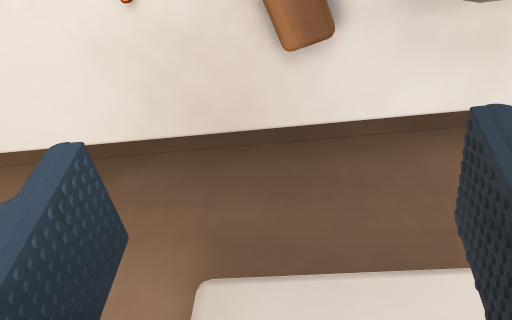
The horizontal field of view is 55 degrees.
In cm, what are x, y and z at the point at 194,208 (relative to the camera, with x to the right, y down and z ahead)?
(-10.0, 7.8, 78.8)

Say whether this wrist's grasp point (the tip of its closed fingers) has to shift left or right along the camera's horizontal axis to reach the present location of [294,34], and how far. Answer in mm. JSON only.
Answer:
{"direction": "right", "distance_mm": 35}

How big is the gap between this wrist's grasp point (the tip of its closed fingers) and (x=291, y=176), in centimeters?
68.3

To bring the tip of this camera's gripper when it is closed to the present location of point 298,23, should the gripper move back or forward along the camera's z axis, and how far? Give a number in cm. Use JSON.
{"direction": "forward", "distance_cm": 37.0}

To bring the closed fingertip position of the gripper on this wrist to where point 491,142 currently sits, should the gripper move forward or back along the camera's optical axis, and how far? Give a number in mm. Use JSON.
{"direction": "back", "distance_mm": 30}

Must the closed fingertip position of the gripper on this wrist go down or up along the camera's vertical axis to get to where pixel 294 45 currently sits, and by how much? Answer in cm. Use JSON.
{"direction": "up", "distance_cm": 12.7}

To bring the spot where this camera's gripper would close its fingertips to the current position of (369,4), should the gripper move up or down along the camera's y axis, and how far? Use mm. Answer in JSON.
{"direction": "up", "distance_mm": 170}

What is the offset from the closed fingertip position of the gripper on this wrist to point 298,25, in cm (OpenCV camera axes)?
(3.9, -14.4, 37.2)

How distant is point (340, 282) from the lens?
53.8 cm

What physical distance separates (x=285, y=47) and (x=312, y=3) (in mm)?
55

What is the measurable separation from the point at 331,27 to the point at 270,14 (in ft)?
0.212

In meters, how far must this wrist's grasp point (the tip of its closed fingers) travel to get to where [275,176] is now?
0.688

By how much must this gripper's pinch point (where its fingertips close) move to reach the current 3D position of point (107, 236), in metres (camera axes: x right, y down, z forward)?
(-0.046, 0.016, 0.003)

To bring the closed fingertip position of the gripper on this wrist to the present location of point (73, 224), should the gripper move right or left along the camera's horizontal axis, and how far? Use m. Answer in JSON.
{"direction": "left", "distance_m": 0.050}

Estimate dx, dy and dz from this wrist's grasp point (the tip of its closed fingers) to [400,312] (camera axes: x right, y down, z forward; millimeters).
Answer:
(143, 150, 366)

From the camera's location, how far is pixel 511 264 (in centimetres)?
9.0

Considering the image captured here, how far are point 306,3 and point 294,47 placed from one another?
0.050 meters

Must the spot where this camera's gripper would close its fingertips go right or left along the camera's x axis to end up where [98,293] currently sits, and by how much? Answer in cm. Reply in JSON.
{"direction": "left", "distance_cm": 4.6}

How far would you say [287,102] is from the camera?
59.8cm

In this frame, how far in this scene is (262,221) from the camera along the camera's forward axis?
2.432ft
